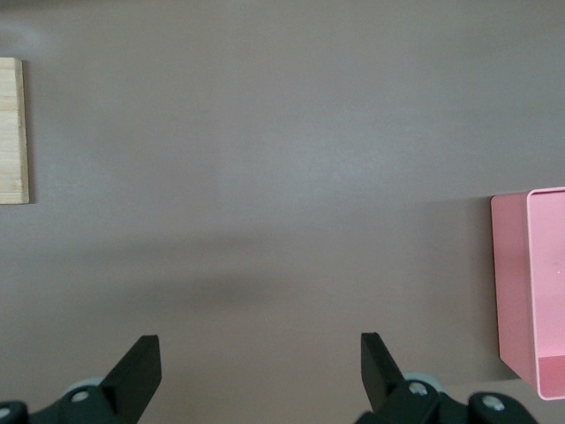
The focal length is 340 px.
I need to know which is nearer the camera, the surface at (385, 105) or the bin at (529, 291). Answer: bin at (529, 291)
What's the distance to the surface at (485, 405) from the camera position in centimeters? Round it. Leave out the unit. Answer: 9
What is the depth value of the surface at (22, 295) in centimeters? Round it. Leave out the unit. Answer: 59
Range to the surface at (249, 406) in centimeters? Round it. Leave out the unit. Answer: 60
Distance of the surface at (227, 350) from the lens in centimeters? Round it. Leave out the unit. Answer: 60
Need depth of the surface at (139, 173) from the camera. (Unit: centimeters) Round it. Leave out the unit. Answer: 58
